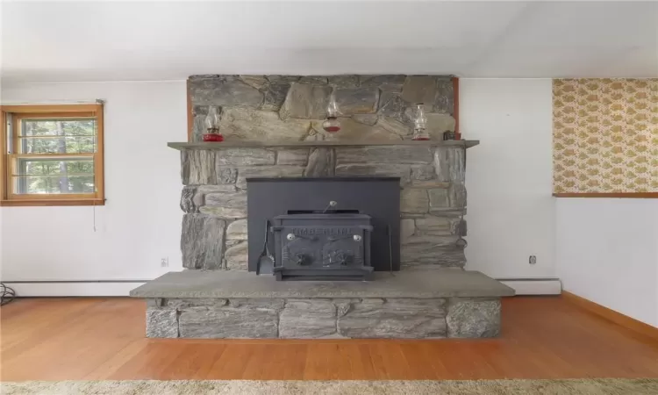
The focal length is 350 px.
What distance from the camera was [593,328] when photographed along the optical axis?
2.56 metres

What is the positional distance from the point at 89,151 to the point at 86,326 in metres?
1.70

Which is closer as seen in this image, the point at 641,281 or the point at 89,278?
the point at 641,281

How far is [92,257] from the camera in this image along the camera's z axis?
3.38 metres

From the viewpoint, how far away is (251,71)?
307 cm

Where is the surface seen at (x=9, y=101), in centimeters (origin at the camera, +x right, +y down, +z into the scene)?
(-309, -93, 338)

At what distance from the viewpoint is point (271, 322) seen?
7.91ft

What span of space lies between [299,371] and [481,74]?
2.90 meters

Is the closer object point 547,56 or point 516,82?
point 547,56

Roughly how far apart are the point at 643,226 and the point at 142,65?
4082 mm

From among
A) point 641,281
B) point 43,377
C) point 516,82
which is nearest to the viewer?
point 43,377

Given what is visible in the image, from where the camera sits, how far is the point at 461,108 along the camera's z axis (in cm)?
332

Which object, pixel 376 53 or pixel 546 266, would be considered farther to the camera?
pixel 546 266

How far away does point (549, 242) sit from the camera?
334cm

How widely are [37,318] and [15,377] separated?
3.64ft

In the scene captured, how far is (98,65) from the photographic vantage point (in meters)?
2.96

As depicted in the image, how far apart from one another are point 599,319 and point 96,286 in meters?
4.41

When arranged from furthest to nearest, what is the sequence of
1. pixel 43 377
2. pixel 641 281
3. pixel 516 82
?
1. pixel 516 82
2. pixel 641 281
3. pixel 43 377

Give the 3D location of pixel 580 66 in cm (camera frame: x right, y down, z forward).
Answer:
(218, -114, 303)

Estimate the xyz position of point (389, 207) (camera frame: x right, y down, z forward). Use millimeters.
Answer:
(522, 86, 2996)

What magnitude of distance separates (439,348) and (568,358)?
74cm

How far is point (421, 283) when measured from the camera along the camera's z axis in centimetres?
253

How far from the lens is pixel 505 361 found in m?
2.07
